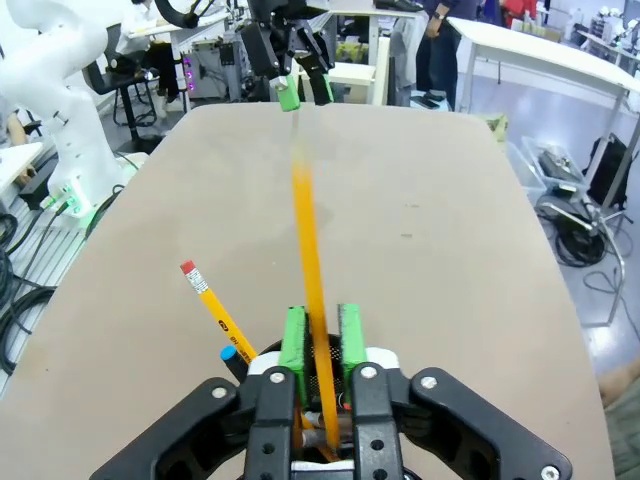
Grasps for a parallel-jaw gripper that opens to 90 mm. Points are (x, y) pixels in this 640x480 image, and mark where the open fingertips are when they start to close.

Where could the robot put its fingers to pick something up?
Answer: [[269, 251], [342, 248]]

